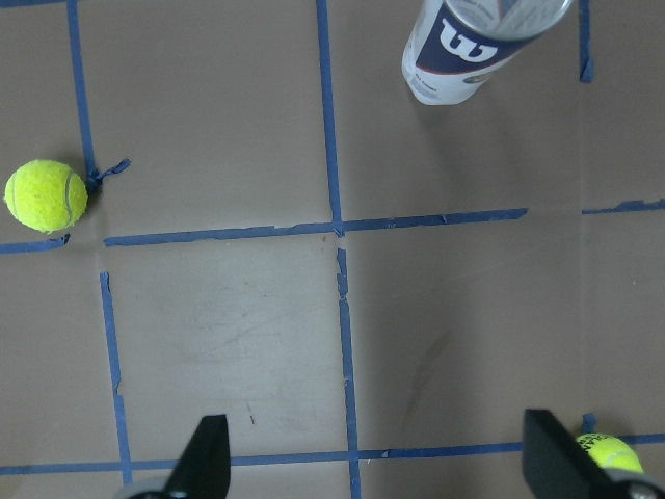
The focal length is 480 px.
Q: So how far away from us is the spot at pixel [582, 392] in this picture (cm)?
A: Roughly 48.9 centimeters.
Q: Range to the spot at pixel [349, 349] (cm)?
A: 49.0 centimeters from the camera.
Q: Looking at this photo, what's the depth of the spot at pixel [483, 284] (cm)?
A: The depth is 47.9 centimeters.
